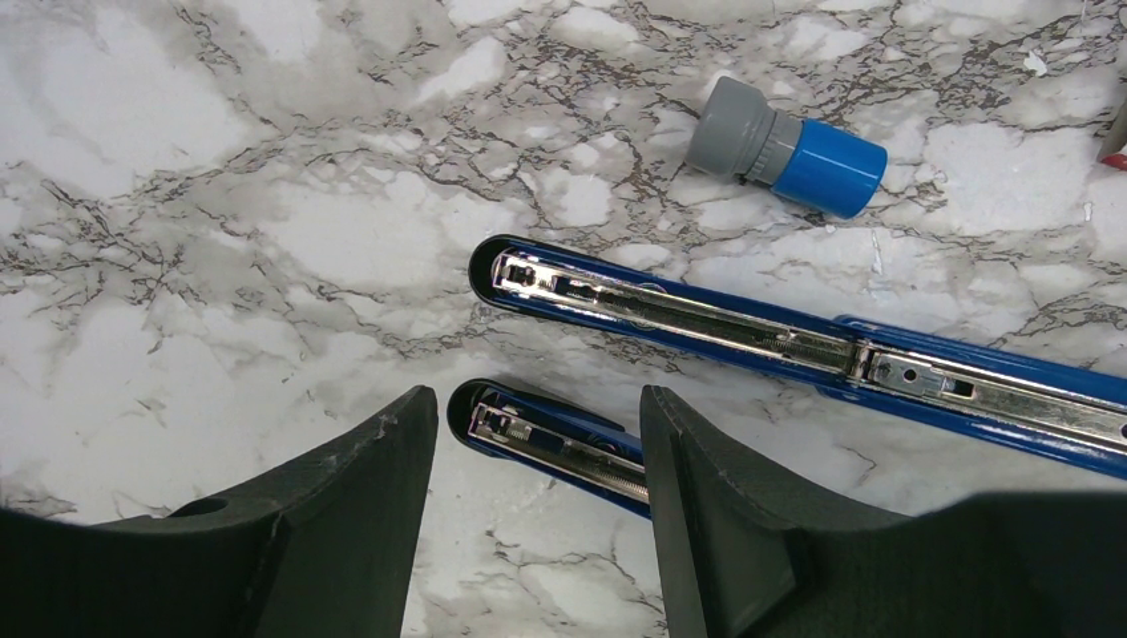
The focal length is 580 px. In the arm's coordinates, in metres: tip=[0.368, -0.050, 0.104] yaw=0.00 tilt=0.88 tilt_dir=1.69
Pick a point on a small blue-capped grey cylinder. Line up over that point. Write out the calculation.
Small blue-capped grey cylinder: at (819, 166)
Spot straight below the gripper: (578, 370)
Error right in the image ≈ 0.086 m
Error up in the image ≈ 0.073 m
Image right, in the arm's axes = (cos(yaw), sin(yaw)) = (cos(0.00), sin(0.00)) = (1.000, 0.000)
Image up, in the arm's axes = (-sin(yaw), cos(yaw)) = (0.000, 1.000)
Move = error right · image right + error up · image up = 0.086 · (1.000, 0.000) + 0.073 · (0.000, 1.000) = (0.086, 0.073) m
New position = tip + move = (0.368, -0.050) + (0.086, 0.073) = (0.454, 0.023) m
Distance to move = √(0.086² + 0.073²) = 0.113 m
Lined up before moving (within 0.02 m)? 0.113 ≥ 0.02, so no
